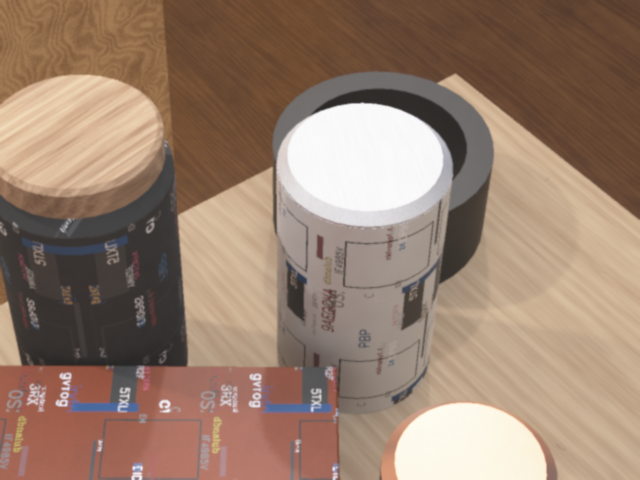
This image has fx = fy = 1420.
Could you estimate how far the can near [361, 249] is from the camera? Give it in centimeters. 51.8
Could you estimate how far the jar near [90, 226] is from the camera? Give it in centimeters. 50.1
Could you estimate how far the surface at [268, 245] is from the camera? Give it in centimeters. 66.2
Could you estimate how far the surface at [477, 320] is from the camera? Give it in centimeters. 63.4
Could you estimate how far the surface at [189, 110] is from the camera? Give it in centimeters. 195.5
